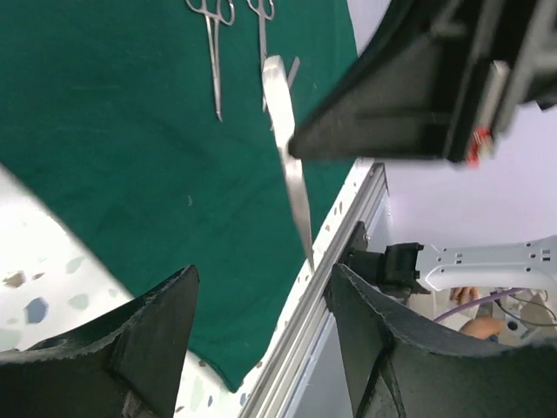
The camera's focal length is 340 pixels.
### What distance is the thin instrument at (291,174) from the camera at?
17.6 cm

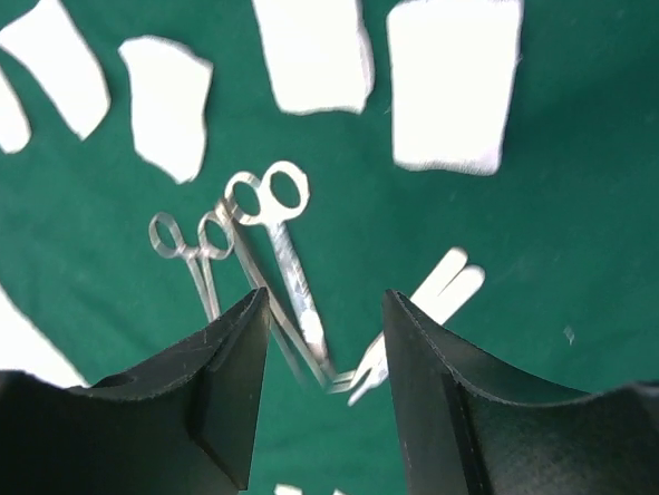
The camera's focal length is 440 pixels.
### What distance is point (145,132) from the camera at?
25.1 cm

